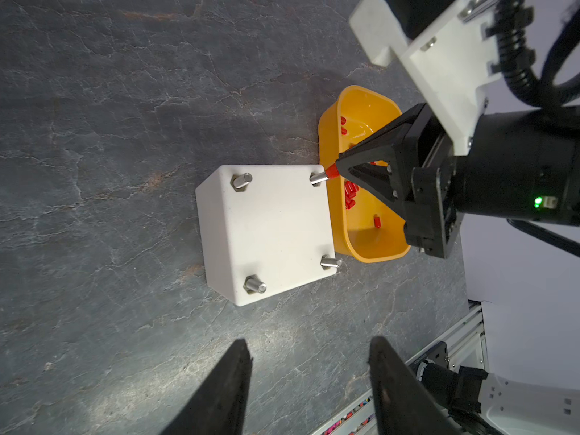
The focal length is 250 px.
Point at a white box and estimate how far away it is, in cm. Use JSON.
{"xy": [267, 237], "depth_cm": 21.1}
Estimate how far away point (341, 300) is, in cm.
39.6
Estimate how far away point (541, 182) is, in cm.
10.2
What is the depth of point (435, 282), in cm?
56.3
